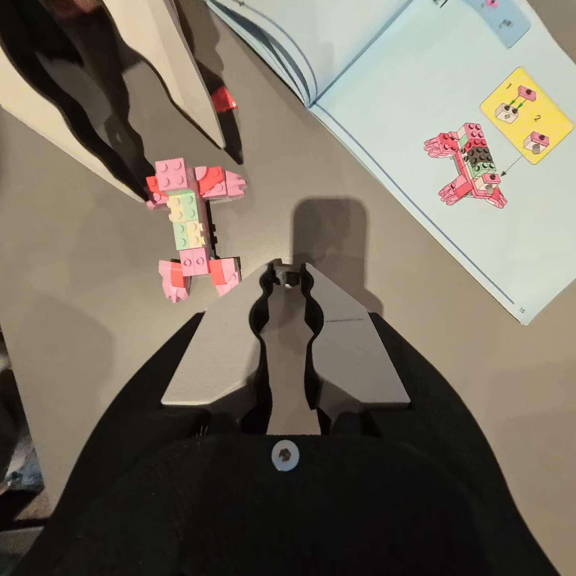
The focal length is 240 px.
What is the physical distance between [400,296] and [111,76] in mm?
240

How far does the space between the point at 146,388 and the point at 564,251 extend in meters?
0.236

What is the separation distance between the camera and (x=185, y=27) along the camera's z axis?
0.510 feet

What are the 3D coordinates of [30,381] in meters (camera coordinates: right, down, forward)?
(-0.189, 0.068, 0.177)

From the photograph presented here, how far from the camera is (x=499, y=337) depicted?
0.158 meters

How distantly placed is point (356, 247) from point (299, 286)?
46mm

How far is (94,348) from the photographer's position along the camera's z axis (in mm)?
173

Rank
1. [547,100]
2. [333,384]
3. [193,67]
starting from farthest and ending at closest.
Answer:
[547,100], [193,67], [333,384]

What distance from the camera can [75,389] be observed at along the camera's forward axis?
176mm

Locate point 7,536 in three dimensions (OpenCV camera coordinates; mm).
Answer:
(-327, 289, 281)

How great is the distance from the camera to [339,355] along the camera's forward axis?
0.254 feet

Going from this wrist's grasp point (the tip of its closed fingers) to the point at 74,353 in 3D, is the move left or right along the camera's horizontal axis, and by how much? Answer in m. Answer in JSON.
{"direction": "left", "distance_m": 0.154}

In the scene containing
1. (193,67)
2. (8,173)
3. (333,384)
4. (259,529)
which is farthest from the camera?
(8,173)

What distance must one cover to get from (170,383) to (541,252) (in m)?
0.217

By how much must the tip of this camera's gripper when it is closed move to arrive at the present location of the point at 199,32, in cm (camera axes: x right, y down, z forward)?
(-5.7, -15.0, 0.2)

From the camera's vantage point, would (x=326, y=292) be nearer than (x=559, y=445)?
Yes

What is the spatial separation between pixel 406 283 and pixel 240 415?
13.3 cm

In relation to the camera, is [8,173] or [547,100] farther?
[8,173]

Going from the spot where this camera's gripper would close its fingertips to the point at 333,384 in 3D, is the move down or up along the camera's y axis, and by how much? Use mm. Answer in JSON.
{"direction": "down", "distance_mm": 41}

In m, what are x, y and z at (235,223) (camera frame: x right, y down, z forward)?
(-0.035, -0.043, 0.163)

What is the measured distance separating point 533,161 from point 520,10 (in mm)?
86

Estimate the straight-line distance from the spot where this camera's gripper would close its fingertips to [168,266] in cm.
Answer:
7.6

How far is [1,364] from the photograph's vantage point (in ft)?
0.622

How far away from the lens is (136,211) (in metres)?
0.165

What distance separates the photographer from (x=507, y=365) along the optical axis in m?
0.159

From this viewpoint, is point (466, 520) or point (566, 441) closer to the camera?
point (466, 520)

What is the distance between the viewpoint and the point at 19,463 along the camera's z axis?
0.893 feet
